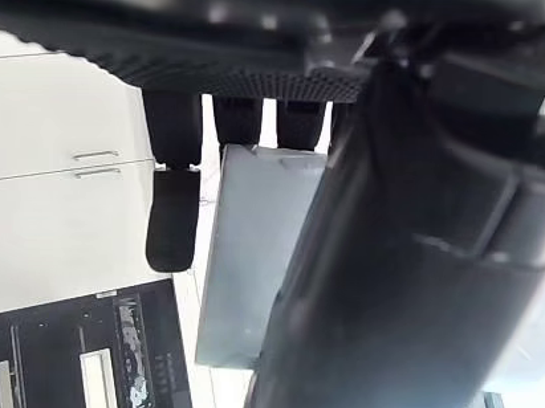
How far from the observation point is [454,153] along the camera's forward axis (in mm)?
49

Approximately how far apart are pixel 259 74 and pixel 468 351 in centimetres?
5.5

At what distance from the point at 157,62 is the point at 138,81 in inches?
0.95

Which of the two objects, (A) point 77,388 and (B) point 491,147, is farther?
(A) point 77,388

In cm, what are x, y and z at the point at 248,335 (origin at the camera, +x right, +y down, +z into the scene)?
(-0.6, 3.3, 10.4)

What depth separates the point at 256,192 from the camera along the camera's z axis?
111 millimetres

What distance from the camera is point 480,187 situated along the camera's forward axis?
4.9 centimetres

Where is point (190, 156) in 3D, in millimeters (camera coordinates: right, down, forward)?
(-26, -15, 128)

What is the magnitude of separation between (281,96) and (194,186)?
54mm

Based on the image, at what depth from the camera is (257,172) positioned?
0.368 ft

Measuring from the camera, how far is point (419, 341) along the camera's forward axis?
60 millimetres

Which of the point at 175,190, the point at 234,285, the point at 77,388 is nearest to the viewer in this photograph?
the point at 234,285

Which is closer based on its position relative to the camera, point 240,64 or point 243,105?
point 240,64

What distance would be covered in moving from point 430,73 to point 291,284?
41mm

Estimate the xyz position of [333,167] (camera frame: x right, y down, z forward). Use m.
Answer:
(0.009, -0.006, 0.062)

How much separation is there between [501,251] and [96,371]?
120.5 centimetres

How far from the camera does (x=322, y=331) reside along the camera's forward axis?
6.4cm

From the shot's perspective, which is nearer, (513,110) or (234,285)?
(513,110)

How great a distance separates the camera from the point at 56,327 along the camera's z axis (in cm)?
108.8

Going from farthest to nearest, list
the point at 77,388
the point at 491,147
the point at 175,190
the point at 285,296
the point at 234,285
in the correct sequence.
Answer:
1. the point at 77,388
2. the point at 175,190
3. the point at 234,285
4. the point at 285,296
5. the point at 491,147

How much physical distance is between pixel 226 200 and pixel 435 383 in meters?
0.068

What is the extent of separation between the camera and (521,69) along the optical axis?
48mm

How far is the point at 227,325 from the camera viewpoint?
104 millimetres
